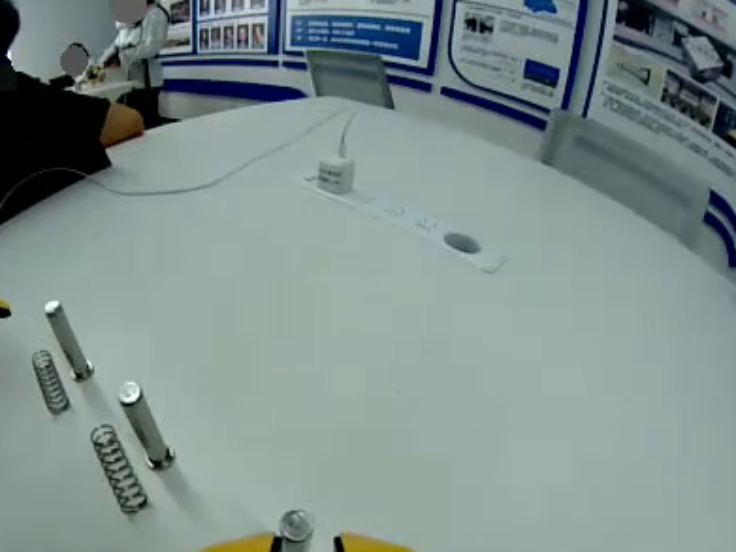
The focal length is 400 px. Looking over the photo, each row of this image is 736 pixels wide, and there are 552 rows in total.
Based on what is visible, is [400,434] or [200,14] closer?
[400,434]

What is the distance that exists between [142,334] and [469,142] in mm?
800

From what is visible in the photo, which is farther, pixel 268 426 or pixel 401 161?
pixel 401 161

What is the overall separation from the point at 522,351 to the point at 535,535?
14.6 centimetres

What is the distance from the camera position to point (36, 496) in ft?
0.424

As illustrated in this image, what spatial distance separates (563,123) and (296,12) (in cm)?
228.4

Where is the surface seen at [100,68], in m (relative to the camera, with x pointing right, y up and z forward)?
(-1.602, 1.444, 1.882)

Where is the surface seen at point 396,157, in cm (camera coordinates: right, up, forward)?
(5.0, 19.7, 64.0)

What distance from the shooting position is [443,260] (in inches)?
14.77

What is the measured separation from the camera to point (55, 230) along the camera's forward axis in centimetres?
35.0

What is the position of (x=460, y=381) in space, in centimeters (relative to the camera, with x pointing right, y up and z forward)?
(6.2, -6.7, 25.1)

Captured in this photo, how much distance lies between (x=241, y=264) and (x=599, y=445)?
311mm

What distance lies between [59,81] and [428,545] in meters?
3.566

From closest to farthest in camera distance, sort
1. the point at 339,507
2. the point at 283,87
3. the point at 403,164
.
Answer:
the point at 339,507, the point at 403,164, the point at 283,87

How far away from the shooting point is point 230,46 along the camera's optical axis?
276.8 centimetres

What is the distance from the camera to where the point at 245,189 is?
458mm

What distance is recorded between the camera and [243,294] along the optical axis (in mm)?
292

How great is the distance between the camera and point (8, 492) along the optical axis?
0.124 metres

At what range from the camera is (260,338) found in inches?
10.08

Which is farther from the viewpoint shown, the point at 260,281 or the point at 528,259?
the point at 528,259

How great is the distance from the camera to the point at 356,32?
2148mm

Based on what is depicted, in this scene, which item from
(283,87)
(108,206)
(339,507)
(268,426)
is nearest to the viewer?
(339,507)

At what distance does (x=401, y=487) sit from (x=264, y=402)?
0.092 m
